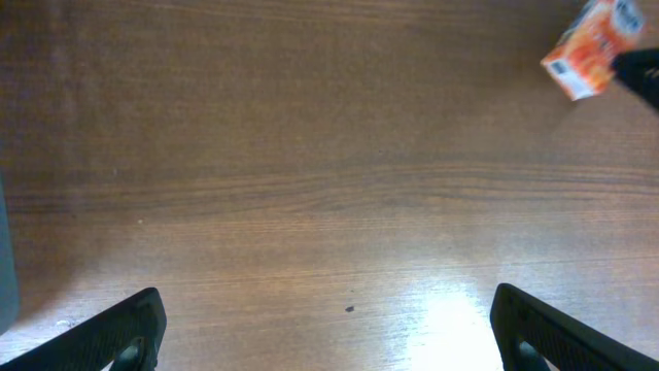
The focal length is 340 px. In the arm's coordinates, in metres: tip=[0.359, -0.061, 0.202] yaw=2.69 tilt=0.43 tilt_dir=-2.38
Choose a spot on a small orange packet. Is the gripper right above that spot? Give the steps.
Small orange packet: at (604, 31)
Going straight down, the gripper lands at: (291, 209)
Offset right in the picture: about 0.280 m
Offset up in the picture: about 0.167 m
Picture right, in the arm's axes = (cos(yaw), sin(yaw)) = (cos(2.69), sin(2.69)) = (-0.900, 0.436)
Picture up, in the arm's axes = (-sin(yaw), cos(yaw)) = (-0.436, -0.900)
Move = offset right * picture right + offset up * picture up = 0.280 * (-0.900, 0.436) + 0.167 * (-0.436, -0.900) = (-0.325, -0.028) m
Goal = tip + move = (0.359, -0.061) + (-0.325, -0.028) = (0.034, -0.089) m
Length of the move = sqrt((-0.325)^2 + (-0.028)^2) = 0.326 m
Lined up (within 0.02 m)? 0.326 >= 0.02, so no
